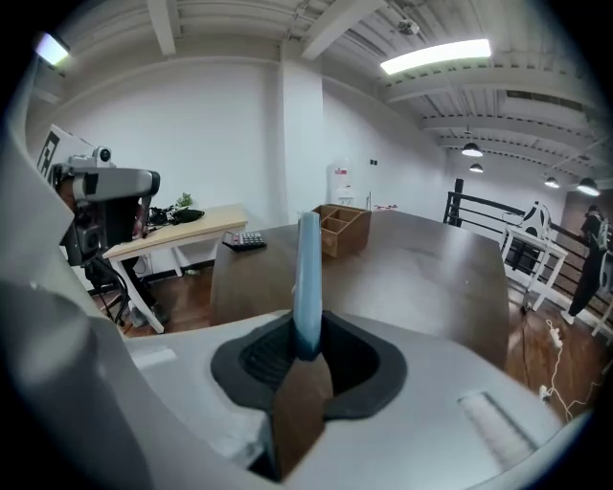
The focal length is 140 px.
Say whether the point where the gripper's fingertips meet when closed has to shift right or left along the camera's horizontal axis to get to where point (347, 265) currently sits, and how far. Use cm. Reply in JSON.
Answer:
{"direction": "right", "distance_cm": 10.3}

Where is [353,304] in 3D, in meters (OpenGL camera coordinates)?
(0.080, -0.114, -0.236)

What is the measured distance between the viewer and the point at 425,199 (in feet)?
8.288

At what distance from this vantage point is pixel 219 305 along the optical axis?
234 mm

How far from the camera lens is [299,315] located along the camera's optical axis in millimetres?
94

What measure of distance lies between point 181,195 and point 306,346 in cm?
155.5

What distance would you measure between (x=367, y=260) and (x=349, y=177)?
1.485m

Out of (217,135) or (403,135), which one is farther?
(403,135)

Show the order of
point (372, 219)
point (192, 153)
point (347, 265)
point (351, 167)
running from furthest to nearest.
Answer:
point (351, 167), point (192, 153), point (372, 219), point (347, 265)

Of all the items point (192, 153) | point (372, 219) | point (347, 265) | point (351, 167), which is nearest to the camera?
point (347, 265)

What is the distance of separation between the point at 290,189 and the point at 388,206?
171.5 centimetres

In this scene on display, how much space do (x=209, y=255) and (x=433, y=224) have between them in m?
1.908

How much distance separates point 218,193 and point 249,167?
14.50 inches

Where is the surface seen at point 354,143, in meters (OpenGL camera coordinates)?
(0.583, 1.234, -1.572)

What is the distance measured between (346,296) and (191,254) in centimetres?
166.8

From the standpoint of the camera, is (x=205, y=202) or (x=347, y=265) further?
(x=205, y=202)

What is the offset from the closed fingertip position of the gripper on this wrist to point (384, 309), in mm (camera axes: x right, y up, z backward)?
(138, -67, -112)

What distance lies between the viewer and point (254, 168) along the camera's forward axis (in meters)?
1.210

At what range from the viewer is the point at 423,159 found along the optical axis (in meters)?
2.144

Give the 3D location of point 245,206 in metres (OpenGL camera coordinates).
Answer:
(-0.607, 0.332, -1.304)

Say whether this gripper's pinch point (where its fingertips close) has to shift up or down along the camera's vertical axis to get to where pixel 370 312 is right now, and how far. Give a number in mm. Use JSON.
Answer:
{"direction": "down", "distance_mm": 68}

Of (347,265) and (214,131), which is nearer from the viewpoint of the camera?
(347,265)

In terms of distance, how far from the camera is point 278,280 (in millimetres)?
306

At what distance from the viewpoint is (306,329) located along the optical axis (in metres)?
0.089

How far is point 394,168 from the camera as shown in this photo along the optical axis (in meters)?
1.952

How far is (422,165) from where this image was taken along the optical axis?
2.182 meters

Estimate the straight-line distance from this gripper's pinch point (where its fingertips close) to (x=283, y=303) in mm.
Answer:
158
